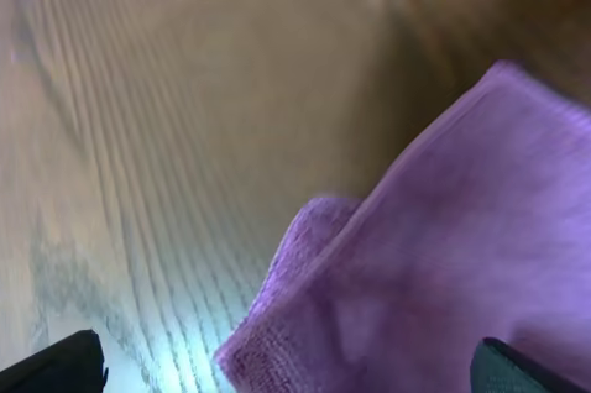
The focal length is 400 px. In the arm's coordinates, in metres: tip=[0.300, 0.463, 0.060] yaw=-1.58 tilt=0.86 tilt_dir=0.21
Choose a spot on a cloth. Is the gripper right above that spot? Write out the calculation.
Cloth: pixel (508, 241)
Going straight down, the gripper lands at: (320, 376)
Offset right in the picture ≈ 0.070 m
Offset up in the picture ≈ 0.046 m
Picture right, in the arm's axes = (cos(yaw), sin(yaw)) = (cos(-1.58), sin(-1.58)) = (-0.009, -1.000)
Picture up, in the arm's axes = (-sin(yaw), cos(yaw)) = (1.000, -0.009)
Move = offset right * picture right + offset up * picture up = 0.070 * (-0.009, -1.000) + 0.046 * (1.000, -0.009) = (0.045, -0.070) m
Target = tip + move = (0.300, 0.463) + (0.045, -0.070) = (0.345, 0.393) m
Length of the move = sqrt(0.045^2 + (-0.070)^2) = 0.083 m
Lined up (within 0.02 m)? 0.083 >= 0.02, so no
